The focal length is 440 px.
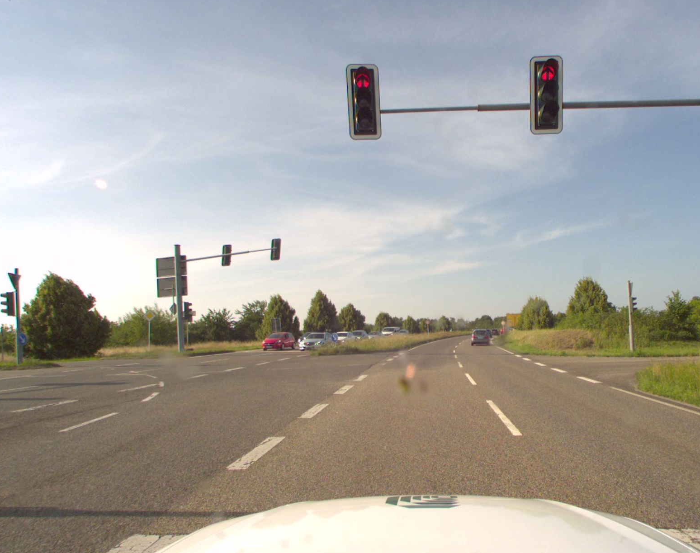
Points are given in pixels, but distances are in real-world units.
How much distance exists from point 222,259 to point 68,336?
20322 mm

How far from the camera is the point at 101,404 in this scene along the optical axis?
406 inches

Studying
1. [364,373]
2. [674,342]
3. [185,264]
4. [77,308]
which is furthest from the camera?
[77,308]

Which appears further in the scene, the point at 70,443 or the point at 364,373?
the point at 364,373

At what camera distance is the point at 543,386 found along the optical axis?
10.9 meters

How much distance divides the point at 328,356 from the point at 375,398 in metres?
17.3

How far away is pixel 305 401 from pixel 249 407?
3.76ft

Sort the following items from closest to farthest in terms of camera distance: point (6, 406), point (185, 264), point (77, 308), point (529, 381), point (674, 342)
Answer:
1. point (6, 406)
2. point (529, 381)
3. point (674, 342)
4. point (185, 264)
5. point (77, 308)

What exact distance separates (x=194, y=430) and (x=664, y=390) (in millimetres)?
9836

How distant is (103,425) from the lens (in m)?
7.84

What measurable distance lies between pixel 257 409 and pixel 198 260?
2398cm

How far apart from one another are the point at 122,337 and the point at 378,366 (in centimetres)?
5767

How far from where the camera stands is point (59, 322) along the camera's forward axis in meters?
41.3

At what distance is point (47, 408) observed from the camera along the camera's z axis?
32.8 feet

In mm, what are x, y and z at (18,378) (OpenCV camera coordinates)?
(-12051, 3835, 17983)

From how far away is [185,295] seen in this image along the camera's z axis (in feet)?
103

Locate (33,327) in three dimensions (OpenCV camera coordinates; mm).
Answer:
(-26411, 4558, 41605)

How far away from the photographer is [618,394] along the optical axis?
9.11 m

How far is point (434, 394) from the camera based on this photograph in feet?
32.5

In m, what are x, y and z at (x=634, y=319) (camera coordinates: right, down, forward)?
(19.42, 2.78, 27.22)

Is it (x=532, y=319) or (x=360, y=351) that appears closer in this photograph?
(x=360, y=351)

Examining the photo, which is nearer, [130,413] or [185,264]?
[130,413]

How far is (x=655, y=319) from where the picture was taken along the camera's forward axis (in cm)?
2678
